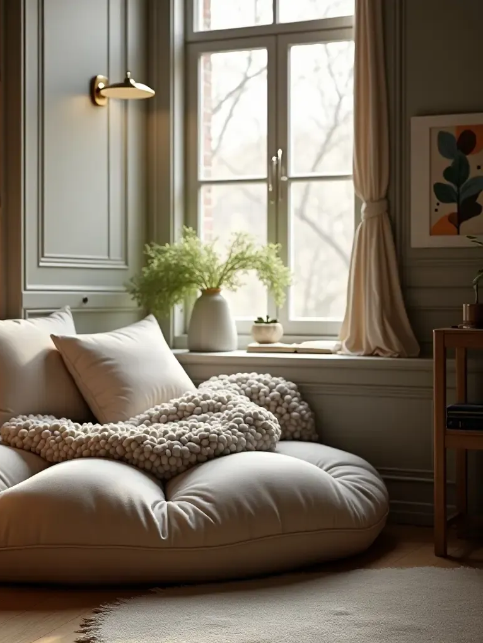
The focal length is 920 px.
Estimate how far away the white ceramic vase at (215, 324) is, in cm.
420.3
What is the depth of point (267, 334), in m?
4.219
